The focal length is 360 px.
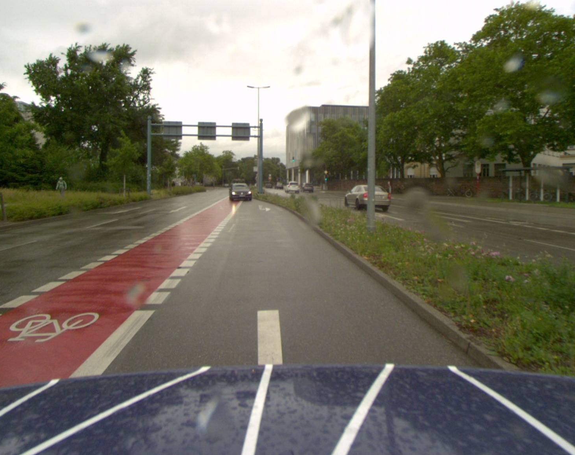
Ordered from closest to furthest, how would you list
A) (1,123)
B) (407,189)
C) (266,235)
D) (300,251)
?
(300,251) → (266,235) → (1,123) → (407,189)

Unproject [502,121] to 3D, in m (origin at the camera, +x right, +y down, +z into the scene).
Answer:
(17.14, -8.53, 28.66)

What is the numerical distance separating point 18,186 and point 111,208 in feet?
48.5

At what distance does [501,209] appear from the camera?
2309 cm

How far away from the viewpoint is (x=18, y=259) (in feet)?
26.6

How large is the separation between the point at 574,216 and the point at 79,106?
44.3 m

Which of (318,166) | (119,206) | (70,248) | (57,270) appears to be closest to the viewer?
(57,270)

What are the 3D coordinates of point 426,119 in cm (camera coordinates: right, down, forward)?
(1366, -1075, 3513)

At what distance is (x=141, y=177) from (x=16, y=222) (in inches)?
1320

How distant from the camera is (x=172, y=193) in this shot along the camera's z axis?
39111 millimetres

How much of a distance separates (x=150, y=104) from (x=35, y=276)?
39.8m

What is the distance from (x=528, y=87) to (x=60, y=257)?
35.3m

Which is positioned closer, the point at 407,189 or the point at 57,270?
the point at 57,270

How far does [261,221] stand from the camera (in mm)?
15197

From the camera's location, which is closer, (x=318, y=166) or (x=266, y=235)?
(x=266, y=235)

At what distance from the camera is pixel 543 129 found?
28.7 m

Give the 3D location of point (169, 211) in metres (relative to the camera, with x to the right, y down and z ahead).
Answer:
(-7.25, -0.98, 21.51)

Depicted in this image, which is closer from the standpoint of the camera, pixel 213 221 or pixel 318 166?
pixel 213 221

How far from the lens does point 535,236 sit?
1187cm

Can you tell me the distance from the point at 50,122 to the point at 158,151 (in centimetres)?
2000

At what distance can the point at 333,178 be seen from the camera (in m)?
76.3

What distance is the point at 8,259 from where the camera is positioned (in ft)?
26.7

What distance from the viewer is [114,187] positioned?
38.1 meters
